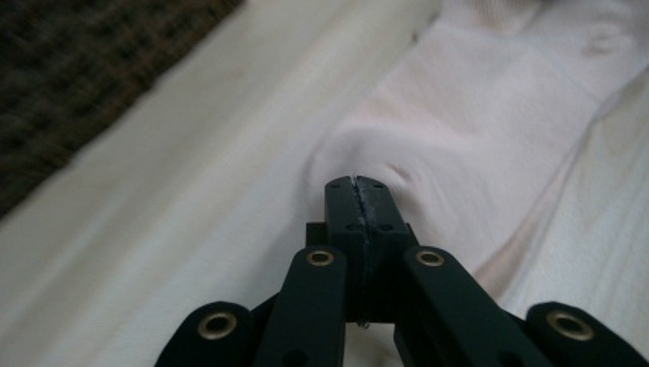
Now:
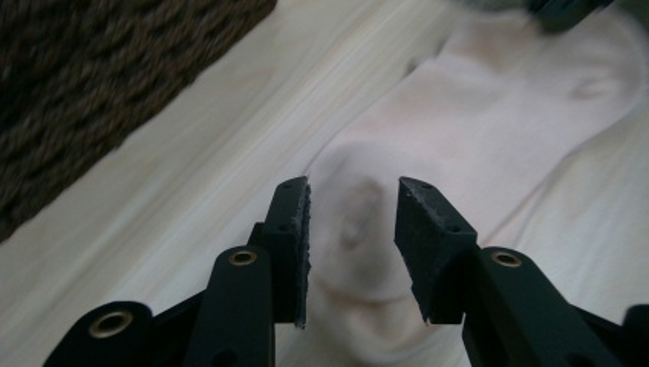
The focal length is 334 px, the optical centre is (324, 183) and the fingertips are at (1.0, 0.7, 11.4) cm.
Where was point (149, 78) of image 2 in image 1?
[97, 86]
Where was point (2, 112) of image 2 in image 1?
out of view
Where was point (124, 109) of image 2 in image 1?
[70, 123]
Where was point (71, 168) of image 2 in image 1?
[14, 194]
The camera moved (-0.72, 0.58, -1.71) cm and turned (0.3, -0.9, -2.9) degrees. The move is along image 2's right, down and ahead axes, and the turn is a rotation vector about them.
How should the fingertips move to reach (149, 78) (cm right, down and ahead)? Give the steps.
Same point in image 1: (97, 86)
Lens distortion: small
Without the rotation = (97, 86) rotated by (-0.3, 0.9, 2.9) degrees = (110, 78)
Shift in x = 110 - 149 = -39 px
Pixels from centre = 110 - 324 = -214 px
Depth = (focal length · move right - pixels from centre · move ahead) / shift = (334 · (-0.72) - (-214) · (-1.71)) / (-39) = (-240.48 - 365.94) / (-39) = -606.42 / (-39) = 15.5 cm
Right of the camera = (x - centre x) · depth / focal length = (149 - 324) · 15.5 / 334 = -8.1 cm
Down from the camera = (y - centre y) · depth / focal length = (78 - 183) · 15.5 / 334 = -4.9 cm
From the fingertips = (right, down, depth) - fingertips = (-8.1, -4.9, 15.5) - (1.0, 0.7, 11.4) = (-9.1, -5.6, 4.1) cm
Between the fingers? no
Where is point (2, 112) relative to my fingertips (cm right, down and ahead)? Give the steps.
Same point in image 1: out of view, so can't triangulate
Estimated depth ≈ 12.0 cm
Right of the camera = (x - centre x) · depth / focal length = (2 - 324) · 12.0 / 334 = -11.6 cm
Down from the camera = (y - centre y) · depth / focal length = (112 - 183) · 12.0 / 334 = -2.6 cm
From the fingertips = (right, down, depth) - fingertips = (-11.6, -2.6, 12.0) - (1.0, 0.7, 11.4) = (-12.6, -3.3, 0.6) cm
Between the fingers? no
